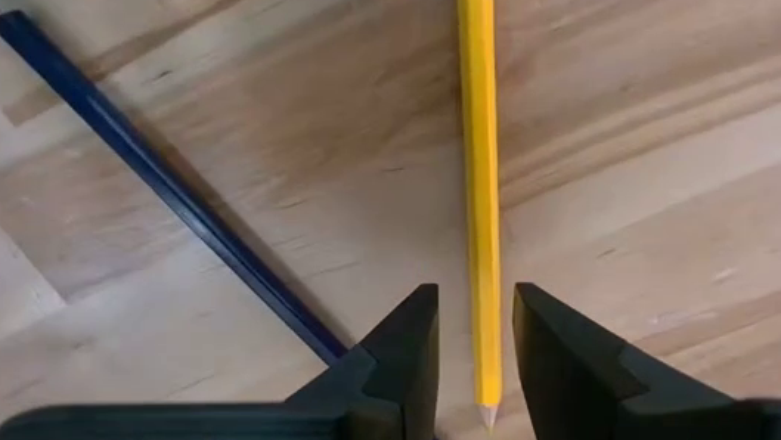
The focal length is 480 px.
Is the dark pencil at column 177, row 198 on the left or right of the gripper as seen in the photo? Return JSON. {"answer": "left"}
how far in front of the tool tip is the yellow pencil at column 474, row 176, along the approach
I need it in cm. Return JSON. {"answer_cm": 1.7}
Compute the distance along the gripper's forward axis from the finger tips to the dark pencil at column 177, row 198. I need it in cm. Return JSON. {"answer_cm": 1.7}
